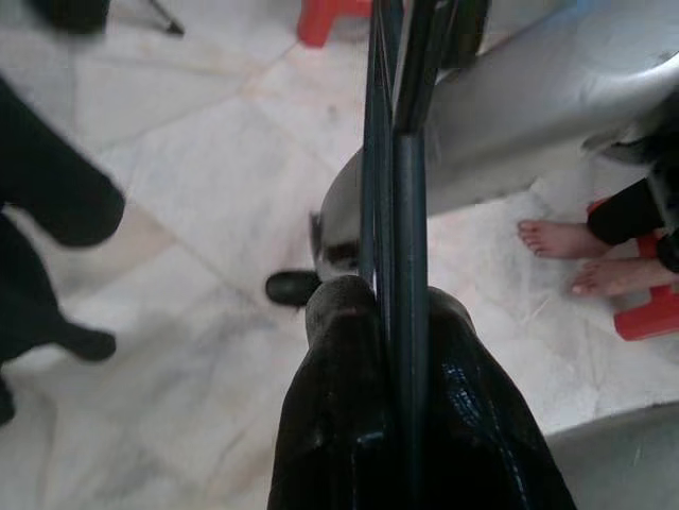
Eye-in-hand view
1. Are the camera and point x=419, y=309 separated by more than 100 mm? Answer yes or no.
No.
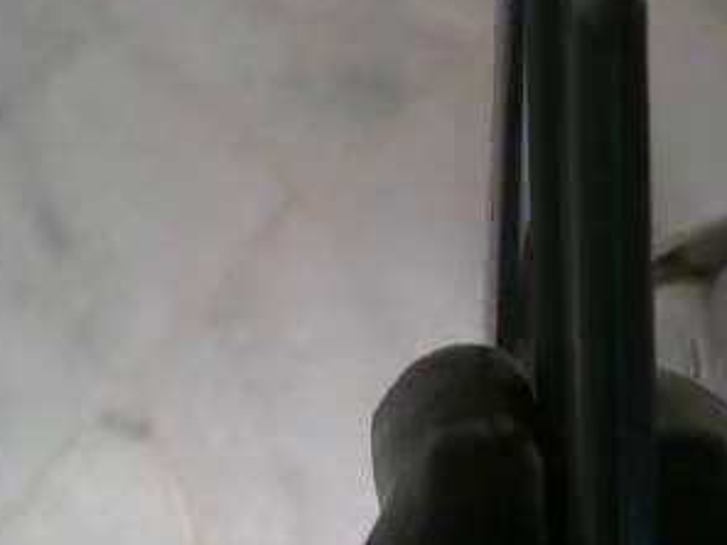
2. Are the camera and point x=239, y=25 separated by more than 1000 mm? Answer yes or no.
No.
